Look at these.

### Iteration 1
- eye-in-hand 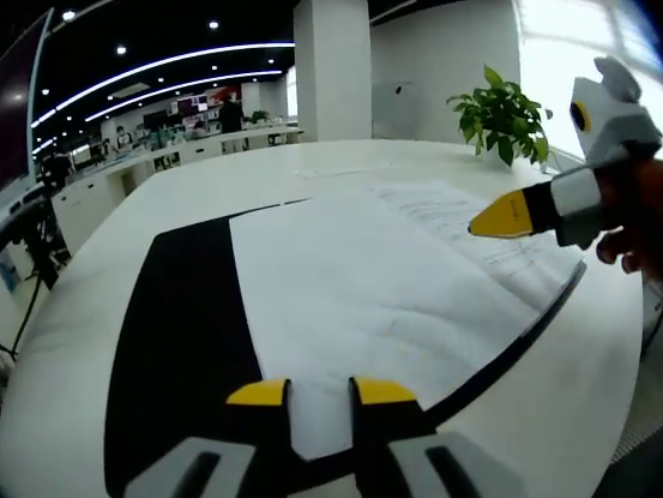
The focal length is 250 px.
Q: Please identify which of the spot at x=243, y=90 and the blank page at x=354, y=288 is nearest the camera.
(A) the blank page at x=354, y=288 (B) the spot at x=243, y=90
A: A
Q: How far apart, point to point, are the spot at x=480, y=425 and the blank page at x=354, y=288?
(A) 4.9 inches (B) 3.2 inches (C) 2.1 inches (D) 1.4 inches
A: A
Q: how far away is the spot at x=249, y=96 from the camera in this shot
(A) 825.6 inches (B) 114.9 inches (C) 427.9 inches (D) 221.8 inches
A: D

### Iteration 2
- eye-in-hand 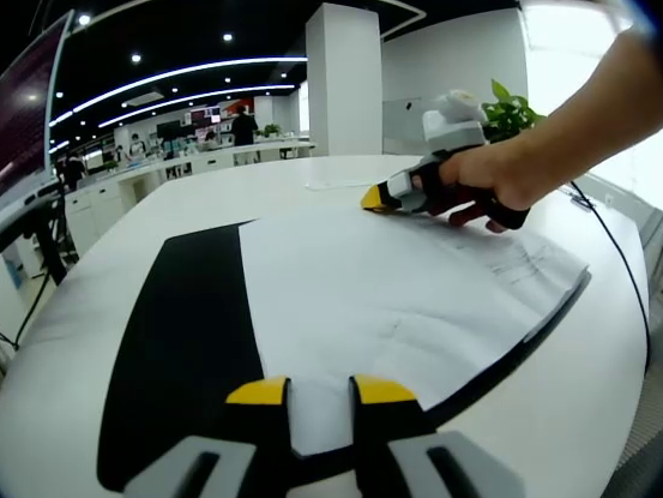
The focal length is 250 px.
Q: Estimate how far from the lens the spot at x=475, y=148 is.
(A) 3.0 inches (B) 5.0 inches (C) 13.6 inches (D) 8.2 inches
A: D
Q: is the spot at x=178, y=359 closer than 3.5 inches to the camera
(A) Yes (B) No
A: B
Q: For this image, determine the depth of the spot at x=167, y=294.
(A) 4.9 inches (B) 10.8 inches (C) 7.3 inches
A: C
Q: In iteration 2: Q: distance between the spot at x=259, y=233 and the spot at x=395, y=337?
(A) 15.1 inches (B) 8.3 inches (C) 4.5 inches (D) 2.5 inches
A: B
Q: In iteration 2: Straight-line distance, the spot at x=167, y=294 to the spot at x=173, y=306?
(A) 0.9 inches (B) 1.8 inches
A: A
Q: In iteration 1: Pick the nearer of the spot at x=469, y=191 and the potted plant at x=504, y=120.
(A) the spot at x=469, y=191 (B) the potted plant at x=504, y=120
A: A
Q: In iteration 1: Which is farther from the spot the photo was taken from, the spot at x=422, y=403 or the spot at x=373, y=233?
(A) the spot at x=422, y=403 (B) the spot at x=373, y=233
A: B
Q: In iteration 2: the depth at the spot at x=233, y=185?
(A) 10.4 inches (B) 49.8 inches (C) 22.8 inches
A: C
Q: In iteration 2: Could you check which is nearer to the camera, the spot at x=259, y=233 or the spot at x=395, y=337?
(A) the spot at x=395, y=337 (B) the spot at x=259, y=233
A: A
